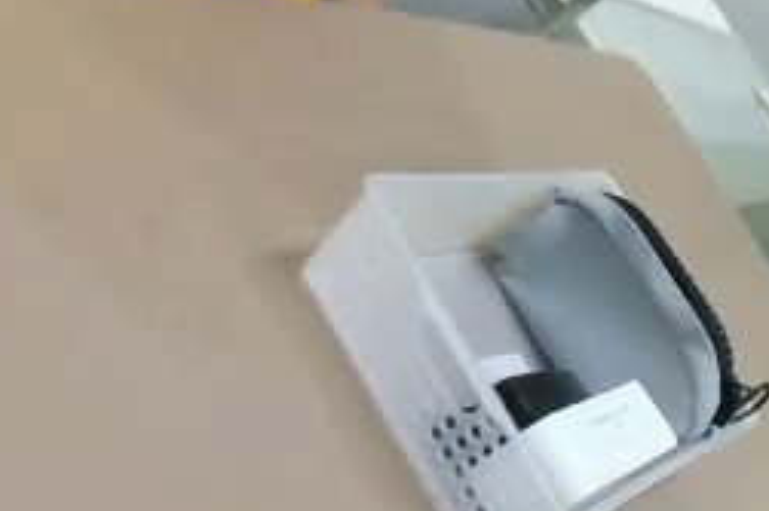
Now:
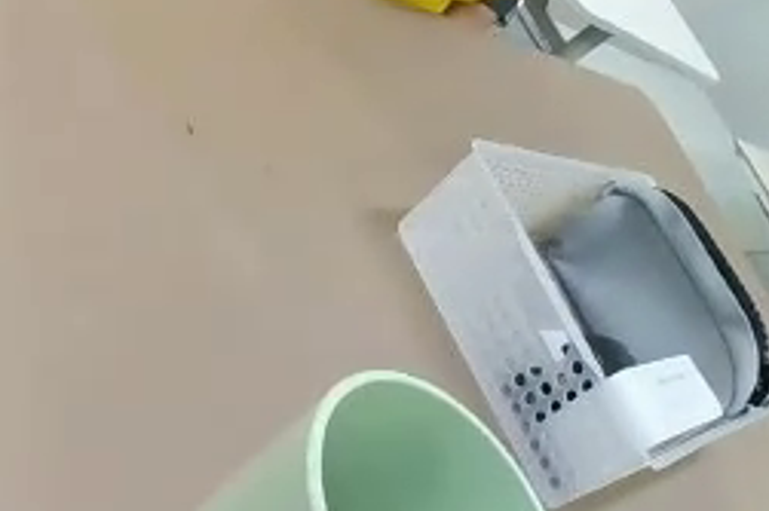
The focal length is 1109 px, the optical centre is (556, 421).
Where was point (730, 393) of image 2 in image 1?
[688, 418]
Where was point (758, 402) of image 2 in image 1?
[724, 421]
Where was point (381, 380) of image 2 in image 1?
out of view
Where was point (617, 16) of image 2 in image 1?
out of view
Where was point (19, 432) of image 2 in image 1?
out of view
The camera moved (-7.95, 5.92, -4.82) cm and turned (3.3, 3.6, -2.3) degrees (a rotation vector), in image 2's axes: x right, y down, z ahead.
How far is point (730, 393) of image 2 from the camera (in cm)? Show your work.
Match in image 1: (688, 418)
Lens distortion: small
With the camera's turn undone = (688, 418) rotated by (-3.3, -3.6, 2.3) degrees = (617, 486)
Disparity in x = 617 − 730 = -113 px
Pixels from centre = 617 − 556 = 61 px
Depth = (focal length × move right − pixels from centre × move ahead) / disparity = (1109 × (-7.95) − 61 × (-4.82)) / (-113) = (-8816.55 − (-294.02)) / (-113) = -8522.53 / (-113) = 75.4 cm
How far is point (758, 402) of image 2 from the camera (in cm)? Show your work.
Match in image 1: (724, 421)
Lens distortion: small
With the camera's turn undone = (724, 421) rotated by (-3.3, -3.6, 2.3) degrees = (652, 490)
Disparity in x = 652 − 758 = -106 px
Pixels from centre = 652 − 556 = 96 px
Depth = (focal length × move right − pixels from centre × move ahead) / disparity = (1109 × (-7.95) − 96 × (-4.82)) / (-106) = (-8816.55 − (-462.72)) / (-106) = -8353.83 / (-106) = 78.8 cm
